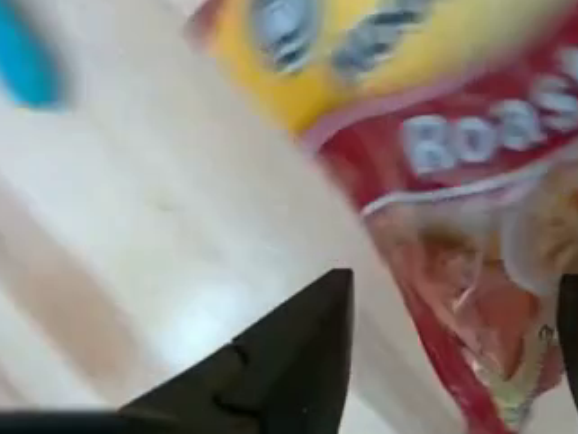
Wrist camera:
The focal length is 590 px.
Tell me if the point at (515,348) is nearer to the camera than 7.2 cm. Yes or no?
No
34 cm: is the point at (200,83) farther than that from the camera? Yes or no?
No
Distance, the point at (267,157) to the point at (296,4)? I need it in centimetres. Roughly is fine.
About 6 cm
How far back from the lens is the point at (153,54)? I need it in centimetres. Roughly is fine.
About 17 cm
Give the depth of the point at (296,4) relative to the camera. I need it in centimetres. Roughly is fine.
About 10 cm
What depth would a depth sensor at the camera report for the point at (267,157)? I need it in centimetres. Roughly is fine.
About 16 cm
